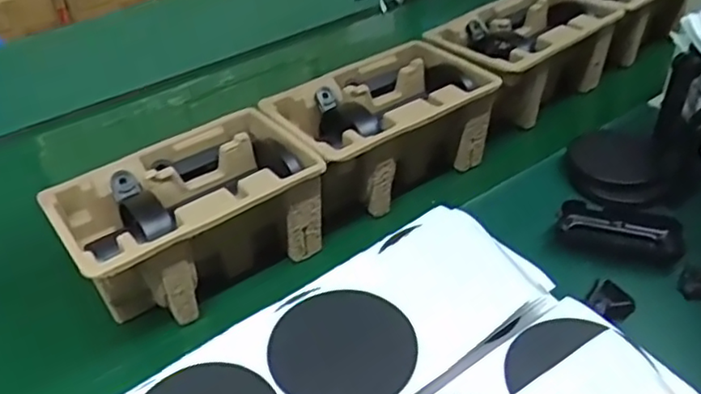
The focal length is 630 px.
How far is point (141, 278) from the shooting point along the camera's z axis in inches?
20.85

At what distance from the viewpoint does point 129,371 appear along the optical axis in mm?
508

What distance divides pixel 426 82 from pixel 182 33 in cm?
68.8

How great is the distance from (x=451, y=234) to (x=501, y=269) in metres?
0.048

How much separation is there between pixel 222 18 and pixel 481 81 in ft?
2.365

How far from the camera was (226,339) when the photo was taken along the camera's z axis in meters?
0.420

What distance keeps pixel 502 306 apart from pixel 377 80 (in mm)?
360

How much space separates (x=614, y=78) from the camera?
0.903 meters

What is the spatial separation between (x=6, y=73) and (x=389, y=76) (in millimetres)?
855

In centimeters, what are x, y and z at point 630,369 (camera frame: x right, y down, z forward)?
(18.3, 11.3, 41.1)

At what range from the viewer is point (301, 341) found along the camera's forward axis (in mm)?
407

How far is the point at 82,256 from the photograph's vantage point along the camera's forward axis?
19.23 inches

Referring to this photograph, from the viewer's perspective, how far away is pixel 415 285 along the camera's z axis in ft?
1.479

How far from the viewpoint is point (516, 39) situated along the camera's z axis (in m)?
0.759

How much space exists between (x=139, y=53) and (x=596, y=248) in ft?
3.162

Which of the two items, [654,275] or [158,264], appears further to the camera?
[654,275]

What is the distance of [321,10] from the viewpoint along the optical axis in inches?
45.94

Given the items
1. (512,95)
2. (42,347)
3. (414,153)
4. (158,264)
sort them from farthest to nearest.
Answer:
(42,347)
(512,95)
(414,153)
(158,264)

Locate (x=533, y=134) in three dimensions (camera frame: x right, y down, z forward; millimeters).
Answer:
(227, -77, 778)

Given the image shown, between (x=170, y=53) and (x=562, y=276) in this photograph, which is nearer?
(x=562, y=276)

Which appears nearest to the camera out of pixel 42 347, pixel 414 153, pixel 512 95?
pixel 414 153

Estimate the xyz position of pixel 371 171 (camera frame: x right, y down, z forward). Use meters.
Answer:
(0.021, -0.026, 0.627)

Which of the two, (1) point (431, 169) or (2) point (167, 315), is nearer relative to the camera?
(2) point (167, 315)
